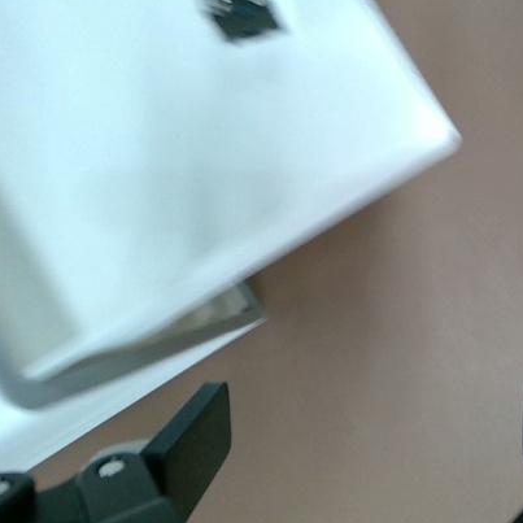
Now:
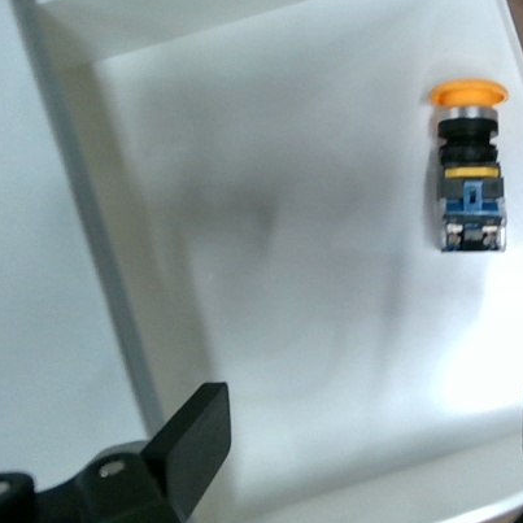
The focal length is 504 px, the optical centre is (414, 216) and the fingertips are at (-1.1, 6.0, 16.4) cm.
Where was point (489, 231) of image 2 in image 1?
[259, 1]
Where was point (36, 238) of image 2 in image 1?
out of view
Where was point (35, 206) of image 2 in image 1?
out of view
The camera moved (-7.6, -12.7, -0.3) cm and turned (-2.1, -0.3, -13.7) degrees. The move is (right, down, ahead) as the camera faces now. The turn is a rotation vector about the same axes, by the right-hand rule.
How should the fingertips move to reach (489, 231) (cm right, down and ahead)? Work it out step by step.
In image 1: (259, 1)
Lens distortion: small
Corrected for the turn = (259, 1) rotated by (2.1, 0.3, 13.7) degrees = (318, -52)
Disparity in y = -52 - 231 = -283 px
Pixels from centre = -52 - 216 = -268 px
Depth = (focal length * move down - pixels from centre * move ahead) / disparity = (504 * (-12.7) - (-268) * (-0.3)) / (-283) = (-6400.8 - 80.4) / (-283) = -6481.2 / (-283) = 22.9 cm
Right of the camera = (x - centre x) * depth / focal length = (489 - 414) * 22.9 / 504 = 3.4 cm
Down from the camera = (y - centre y) * depth / focal length = (231 - 216) * 22.9 / 504 = 0.7 cm
Offset = (right, down, depth) - fingertips = (3.4, 0.7, 22.9) - (-1.1, 6.0, 16.4) = (4.5, -5.3, 6.5) cm
Would the fingertips close on that exact spot? no
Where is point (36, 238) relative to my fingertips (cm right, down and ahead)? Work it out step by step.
In image 1: out of view, so can't triangulate
Estimated depth: about 20.4 cm
Right of the camera: about -15.5 cm
Down from the camera: about 0.9 cm
Offset = (right, down, depth) - fingertips = (-15.5, 0.9, 20.4) - (-1.1, 6.0, 16.4) = (-14.4, -5.1, 4.0) cm
Would the fingertips close on that exact spot? no
